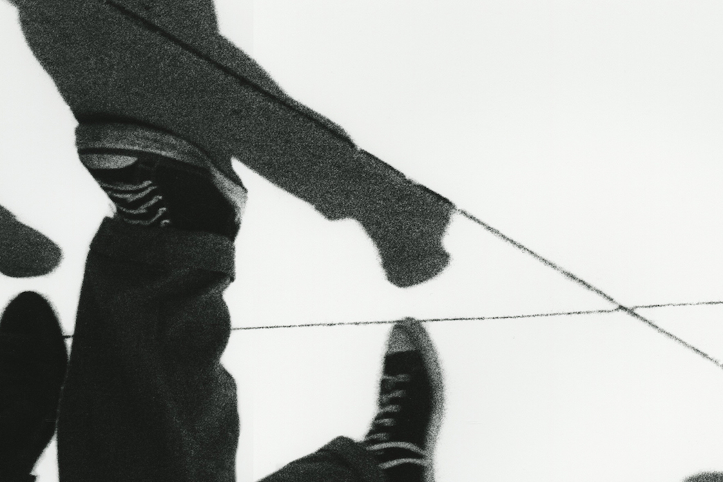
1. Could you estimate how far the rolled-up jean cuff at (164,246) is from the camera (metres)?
1.431 metres
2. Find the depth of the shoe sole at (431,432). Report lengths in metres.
1.682 metres
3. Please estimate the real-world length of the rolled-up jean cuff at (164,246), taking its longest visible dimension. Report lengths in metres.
0.150 metres
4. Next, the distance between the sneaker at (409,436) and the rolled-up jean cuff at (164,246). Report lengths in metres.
0.406 metres
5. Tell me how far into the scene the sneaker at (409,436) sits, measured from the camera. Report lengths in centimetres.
166.6 centimetres
